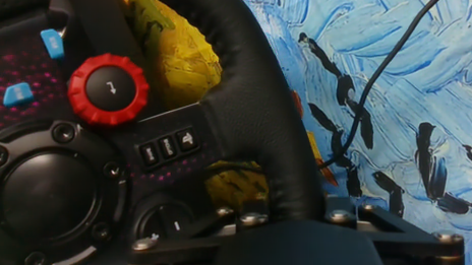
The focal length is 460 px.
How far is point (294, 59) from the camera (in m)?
0.34
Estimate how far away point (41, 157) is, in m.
0.21
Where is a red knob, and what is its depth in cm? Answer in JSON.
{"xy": [110, 87], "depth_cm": 22.4}
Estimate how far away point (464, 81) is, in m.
0.32
